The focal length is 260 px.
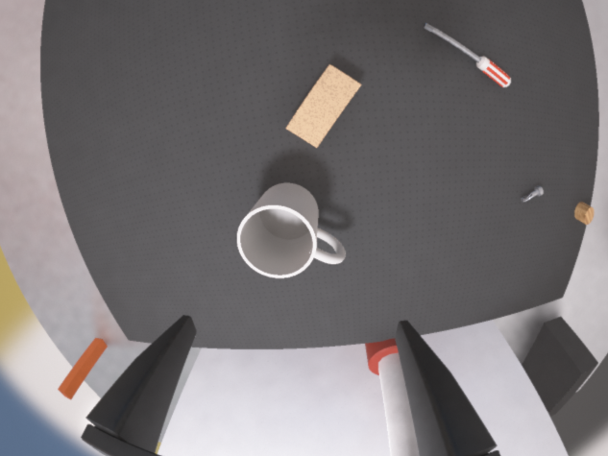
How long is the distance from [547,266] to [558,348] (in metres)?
2.143

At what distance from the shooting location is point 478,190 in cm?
27.9

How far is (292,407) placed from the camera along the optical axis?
1.776 ft

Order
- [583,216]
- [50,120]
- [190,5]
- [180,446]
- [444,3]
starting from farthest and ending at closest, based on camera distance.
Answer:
1. [180,446]
2. [50,120]
3. [583,216]
4. [190,5]
5. [444,3]

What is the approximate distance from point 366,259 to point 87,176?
0.448 metres

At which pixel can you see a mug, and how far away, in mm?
(284,233), 319 mm

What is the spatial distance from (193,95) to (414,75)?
0.255 meters

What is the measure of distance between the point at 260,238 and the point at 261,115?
0.139m

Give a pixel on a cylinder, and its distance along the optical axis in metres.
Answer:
(584,213), 0.244 metres

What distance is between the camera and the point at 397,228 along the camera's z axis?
31.0cm

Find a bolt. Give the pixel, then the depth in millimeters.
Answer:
(531,194), 261 millimeters

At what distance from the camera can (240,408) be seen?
54.9 centimetres

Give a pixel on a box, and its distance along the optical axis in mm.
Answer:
[323,106], 229 mm

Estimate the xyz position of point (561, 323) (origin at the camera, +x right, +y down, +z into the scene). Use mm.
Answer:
(2331, 839, 1388)

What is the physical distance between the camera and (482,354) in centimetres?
54.9

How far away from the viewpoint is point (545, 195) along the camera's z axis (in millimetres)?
267

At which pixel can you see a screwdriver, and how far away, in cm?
[480,61], 20.5 cm

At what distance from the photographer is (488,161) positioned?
0.263 meters

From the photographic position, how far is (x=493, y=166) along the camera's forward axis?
0.265 m

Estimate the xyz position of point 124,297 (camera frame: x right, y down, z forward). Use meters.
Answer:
(-0.344, 0.127, 0.399)

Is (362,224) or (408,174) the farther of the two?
(362,224)
